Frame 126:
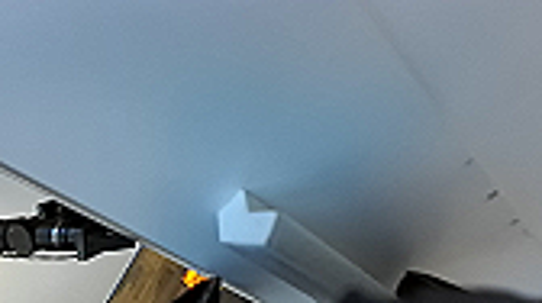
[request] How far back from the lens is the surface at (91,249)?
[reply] I'd estimate 44.3cm.
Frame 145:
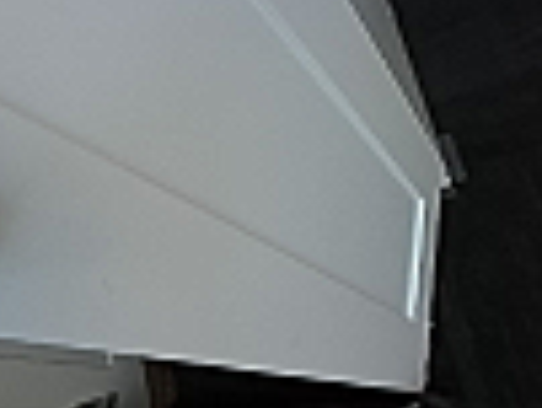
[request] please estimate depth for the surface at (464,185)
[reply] That's 96.5cm.
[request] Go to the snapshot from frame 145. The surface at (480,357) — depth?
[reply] Close to 87.5cm.
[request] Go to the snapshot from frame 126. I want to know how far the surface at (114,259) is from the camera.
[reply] It's about 198.4cm away.
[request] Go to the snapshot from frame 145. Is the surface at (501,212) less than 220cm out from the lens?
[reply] Yes.
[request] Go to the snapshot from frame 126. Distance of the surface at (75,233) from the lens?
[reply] The surface at (75,233) sits about 45.0cm away.
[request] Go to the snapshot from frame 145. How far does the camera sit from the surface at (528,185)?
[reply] 91.7cm or so.
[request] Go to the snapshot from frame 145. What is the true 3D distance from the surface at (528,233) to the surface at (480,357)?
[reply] The distance is about 22.7cm.
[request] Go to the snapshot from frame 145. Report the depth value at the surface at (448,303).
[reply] The depth is 92.3cm.
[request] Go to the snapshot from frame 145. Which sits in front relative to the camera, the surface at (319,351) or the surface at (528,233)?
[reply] It looks like the surface at (319,351) is nearer.
